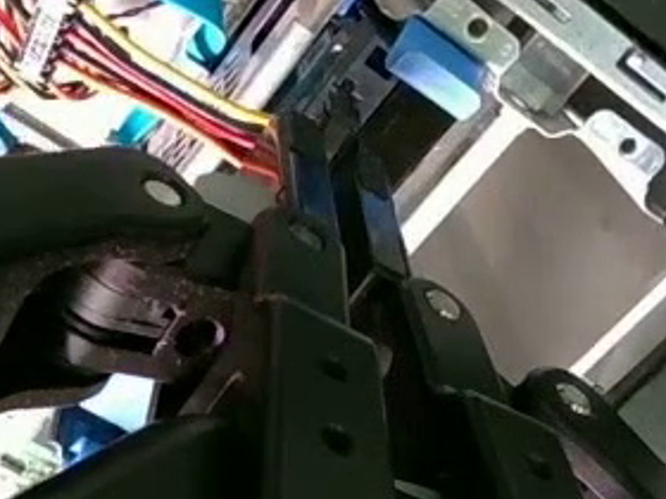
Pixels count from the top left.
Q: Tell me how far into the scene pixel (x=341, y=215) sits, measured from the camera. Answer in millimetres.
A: Roughly 145 mm.
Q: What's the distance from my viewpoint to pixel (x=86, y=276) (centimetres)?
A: Roughly 10.5 cm.
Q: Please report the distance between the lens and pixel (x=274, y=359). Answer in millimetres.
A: Roughly 91 mm.
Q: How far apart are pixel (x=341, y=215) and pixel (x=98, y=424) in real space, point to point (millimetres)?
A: Roughly 76 mm.
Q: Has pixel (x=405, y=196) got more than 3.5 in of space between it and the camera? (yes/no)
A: Yes.
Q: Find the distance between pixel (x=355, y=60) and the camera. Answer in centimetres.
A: Roughly 16.4 cm.
